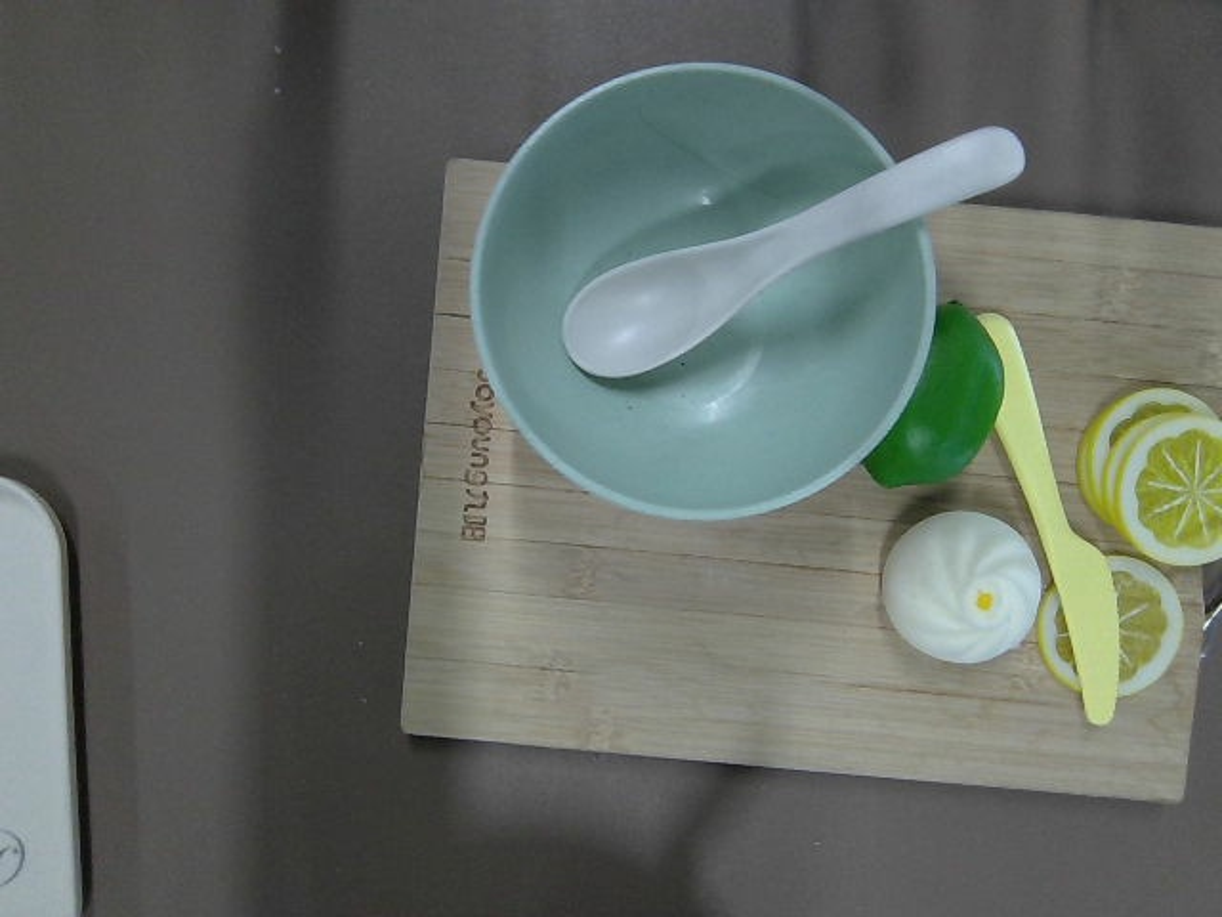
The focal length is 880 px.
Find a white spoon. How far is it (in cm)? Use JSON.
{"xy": [642, 314], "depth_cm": 29.7}
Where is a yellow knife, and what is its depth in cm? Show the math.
Position in the image: (1079, 568)
Edges: (994, 315), (1116, 699)
Size in the image = √((1116 - 994)² + (699 - 315)²) = 403 px
Actual size ≈ 16.5 cm
Depth = focal length × actual size / size in the image = 880 × 16.5 / 403 = 36.0 cm
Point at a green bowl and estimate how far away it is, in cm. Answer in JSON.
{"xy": [684, 153], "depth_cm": 29.1}
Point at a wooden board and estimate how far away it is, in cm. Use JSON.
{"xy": [575, 621], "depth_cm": 36.5}
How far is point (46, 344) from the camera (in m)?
0.380
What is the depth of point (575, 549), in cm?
36.3
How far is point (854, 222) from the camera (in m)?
0.257
